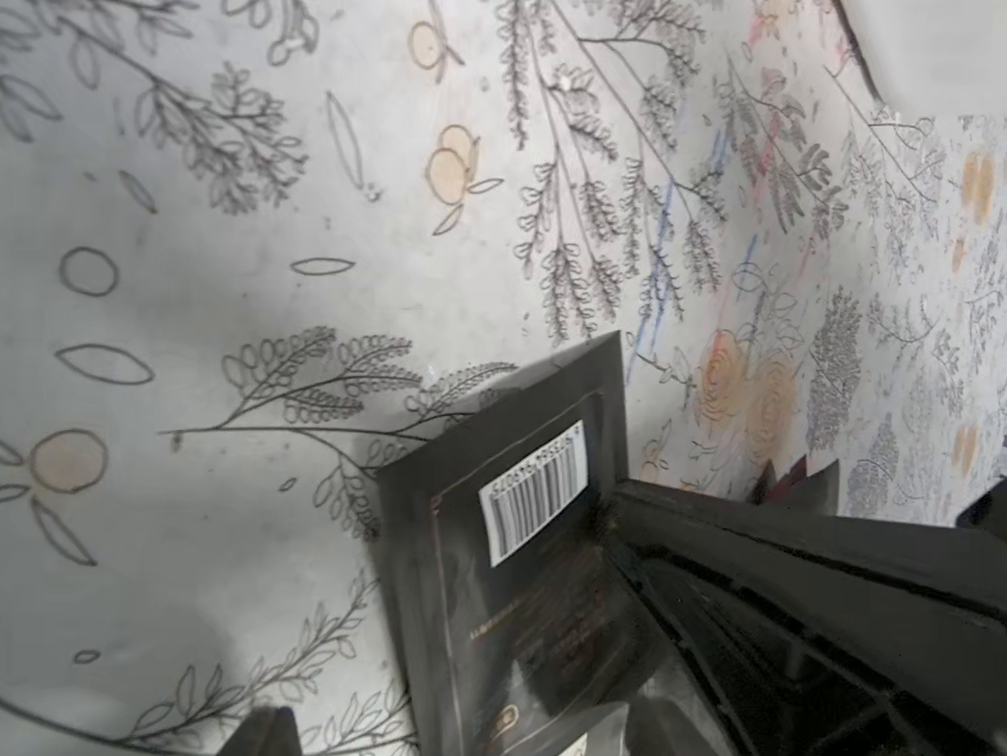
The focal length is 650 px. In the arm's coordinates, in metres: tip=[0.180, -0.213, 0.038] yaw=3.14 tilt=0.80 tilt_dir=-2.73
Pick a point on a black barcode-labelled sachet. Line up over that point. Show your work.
Black barcode-labelled sachet: at (534, 490)
Where the gripper would land: (343, 644)
Error right in the image ~ 0.045 m
Error up in the image ~ 0.018 m
Image right, in the arm's axes = (cos(yaw), sin(yaw)) = (cos(3.14), sin(3.14)) = (-1.000, 0.002)
Image up, in the arm's axes = (-sin(yaw), cos(yaw)) = (-0.002, -1.000)
Move = error right * image right + error up * image up = 0.045 * (-1.000, 0.002) + 0.018 * (-0.002, -1.000) = (-0.045, -0.018) m
Goal = tip + move = (0.180, -0.213) + (-0.045, -0.018) = (0.135, -0.231) m
Distance to move = sqrt((-0.045)**2 + (-0.018)**2) = 0.048 m
Lined up already (within 0.02 m)? 0.048 >= 0.02, so no
